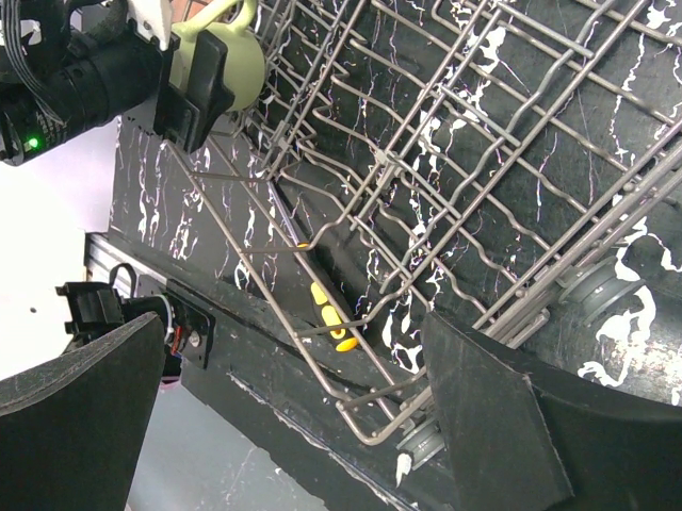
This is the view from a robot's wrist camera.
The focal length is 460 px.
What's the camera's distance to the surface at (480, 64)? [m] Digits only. 0.319
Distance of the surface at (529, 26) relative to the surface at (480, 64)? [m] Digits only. 0.035
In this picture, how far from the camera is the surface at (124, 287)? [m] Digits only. 0.709
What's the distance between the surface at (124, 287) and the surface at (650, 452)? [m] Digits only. 0.757
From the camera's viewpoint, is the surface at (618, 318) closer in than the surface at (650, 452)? No.
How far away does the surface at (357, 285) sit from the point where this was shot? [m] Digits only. 0.393
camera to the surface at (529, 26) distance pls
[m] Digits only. 0.297
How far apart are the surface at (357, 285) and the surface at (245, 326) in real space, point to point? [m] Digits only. 0.169
